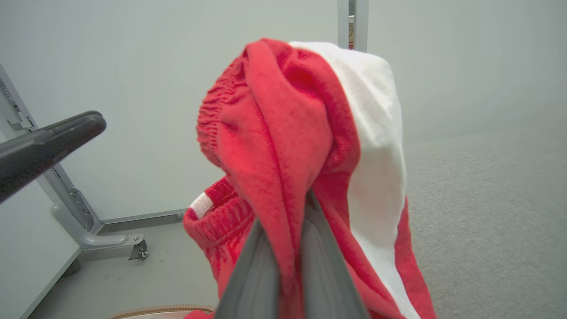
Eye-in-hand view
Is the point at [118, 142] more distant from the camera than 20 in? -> Yes.
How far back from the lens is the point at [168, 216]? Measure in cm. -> Close to 92.1 cm.
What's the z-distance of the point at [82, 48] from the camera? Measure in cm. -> Its depth is about 55.6 cm.
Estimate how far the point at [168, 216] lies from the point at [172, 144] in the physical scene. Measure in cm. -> About 38.3 cm, straight-line.
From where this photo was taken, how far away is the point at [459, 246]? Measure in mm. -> It's 247 mm away.
